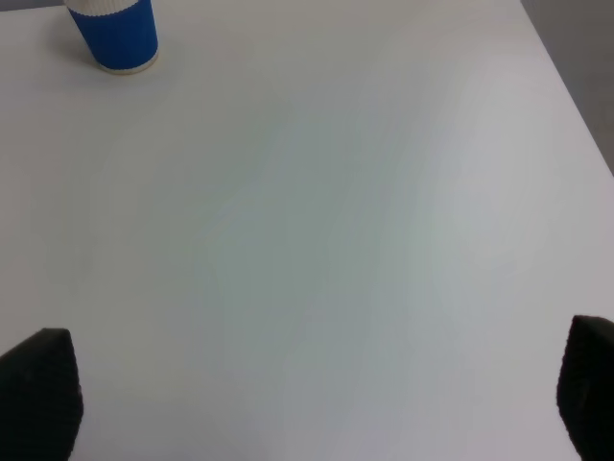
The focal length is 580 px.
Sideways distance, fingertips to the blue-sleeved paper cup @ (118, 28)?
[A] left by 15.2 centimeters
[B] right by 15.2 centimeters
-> A
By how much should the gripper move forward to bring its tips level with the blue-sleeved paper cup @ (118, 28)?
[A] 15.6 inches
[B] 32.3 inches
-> A
